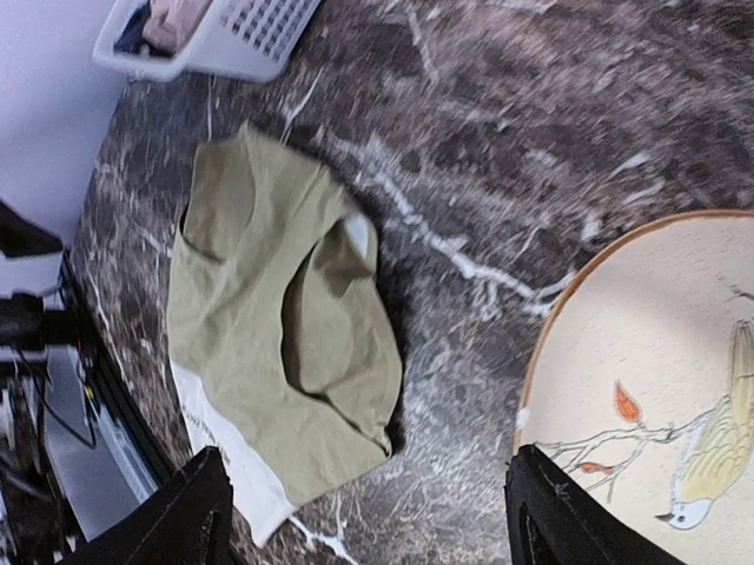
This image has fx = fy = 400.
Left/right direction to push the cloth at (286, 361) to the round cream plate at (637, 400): right.
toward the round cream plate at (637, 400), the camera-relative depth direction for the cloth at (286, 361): closer
